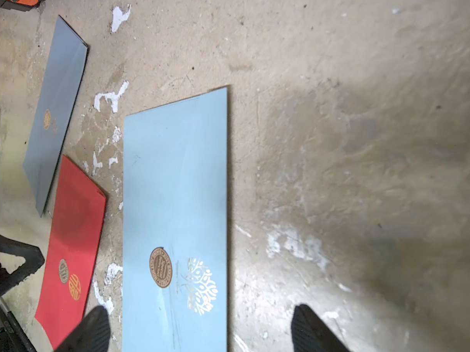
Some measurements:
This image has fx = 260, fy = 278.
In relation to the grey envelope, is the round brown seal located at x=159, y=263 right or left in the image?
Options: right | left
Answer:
right
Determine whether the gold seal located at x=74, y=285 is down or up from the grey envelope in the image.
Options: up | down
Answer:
down
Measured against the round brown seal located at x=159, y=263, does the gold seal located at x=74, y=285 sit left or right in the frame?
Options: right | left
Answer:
left
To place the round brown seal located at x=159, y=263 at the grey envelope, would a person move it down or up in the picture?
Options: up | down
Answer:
up
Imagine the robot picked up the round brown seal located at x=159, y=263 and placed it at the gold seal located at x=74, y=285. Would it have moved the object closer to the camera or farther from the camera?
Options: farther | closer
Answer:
farther
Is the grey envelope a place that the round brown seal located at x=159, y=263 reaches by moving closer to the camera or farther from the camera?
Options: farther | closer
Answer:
farther
